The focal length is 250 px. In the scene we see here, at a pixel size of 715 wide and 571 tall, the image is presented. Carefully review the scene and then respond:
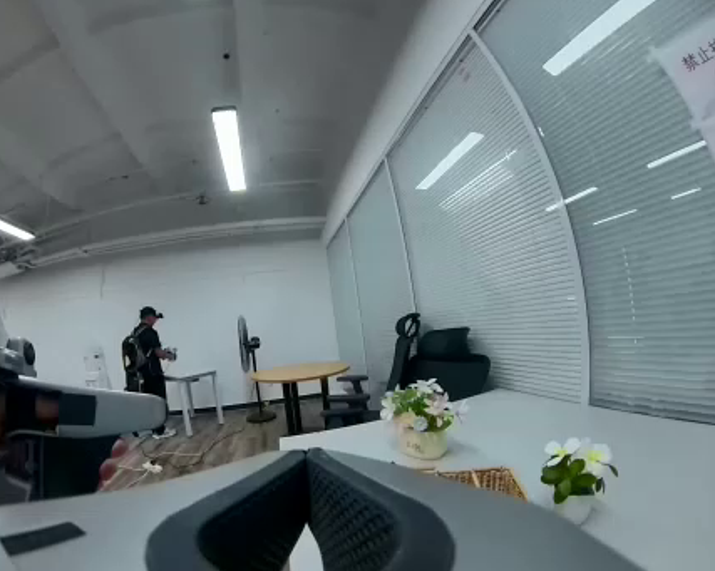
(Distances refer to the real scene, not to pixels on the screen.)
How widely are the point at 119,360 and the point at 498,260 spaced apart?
483.3cm

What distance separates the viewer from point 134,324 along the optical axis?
3018 mm

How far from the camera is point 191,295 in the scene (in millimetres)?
3393

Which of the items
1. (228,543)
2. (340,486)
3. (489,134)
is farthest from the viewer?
(489,134)

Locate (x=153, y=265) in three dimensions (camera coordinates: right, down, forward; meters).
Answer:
(-3.257, -0.445, 3.305)

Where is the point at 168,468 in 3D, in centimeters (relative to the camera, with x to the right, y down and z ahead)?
(-170.6, 167.5, 154.1)

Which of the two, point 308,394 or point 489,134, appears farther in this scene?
point 308,394

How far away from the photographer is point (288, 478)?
0.248 ft

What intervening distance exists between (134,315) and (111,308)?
1.613ft

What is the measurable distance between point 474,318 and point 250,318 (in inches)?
126.55

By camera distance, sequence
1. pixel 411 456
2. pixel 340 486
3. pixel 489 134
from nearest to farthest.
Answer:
pixel 340 486 → pixel 411 456 → pixel 489 134

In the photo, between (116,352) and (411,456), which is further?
(116,352)

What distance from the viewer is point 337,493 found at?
0.070m

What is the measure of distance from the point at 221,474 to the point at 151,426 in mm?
93

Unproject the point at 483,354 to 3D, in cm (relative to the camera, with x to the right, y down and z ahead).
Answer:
(63.5, 32.2, 121.0)

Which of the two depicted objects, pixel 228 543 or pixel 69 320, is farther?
pixel 69 320

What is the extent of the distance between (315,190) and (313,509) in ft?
13.421

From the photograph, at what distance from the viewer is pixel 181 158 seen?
2.702 m

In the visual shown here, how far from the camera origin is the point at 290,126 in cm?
283.5

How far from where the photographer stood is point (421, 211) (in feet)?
5.518

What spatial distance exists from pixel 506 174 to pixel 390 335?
4.964ft

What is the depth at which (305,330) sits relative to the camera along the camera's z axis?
3.779 m

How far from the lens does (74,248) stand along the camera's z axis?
2.669 metres
